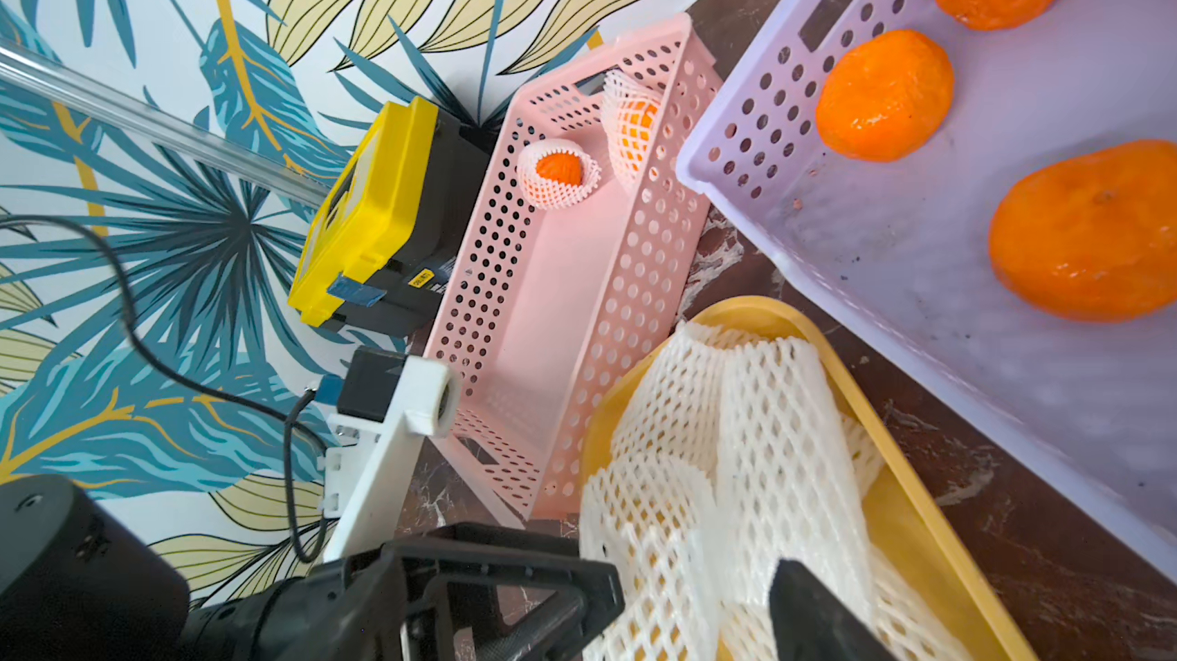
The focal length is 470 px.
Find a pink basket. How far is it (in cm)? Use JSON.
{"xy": [563, 296], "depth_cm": 47.5}
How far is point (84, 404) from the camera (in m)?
0.57
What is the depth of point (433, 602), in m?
0.15
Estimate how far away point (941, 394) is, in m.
0.15
